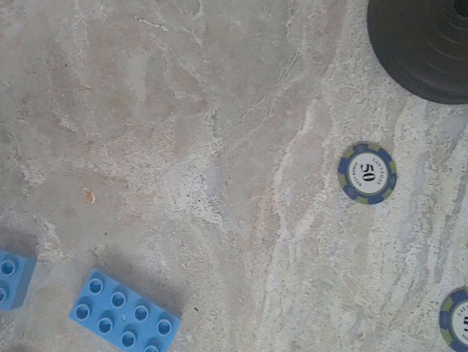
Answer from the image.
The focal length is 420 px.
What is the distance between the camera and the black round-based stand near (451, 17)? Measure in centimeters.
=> 29.3
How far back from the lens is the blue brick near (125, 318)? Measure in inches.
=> 10.3
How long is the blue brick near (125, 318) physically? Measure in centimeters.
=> 6.3
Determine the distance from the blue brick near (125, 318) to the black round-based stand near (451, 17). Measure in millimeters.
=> 288
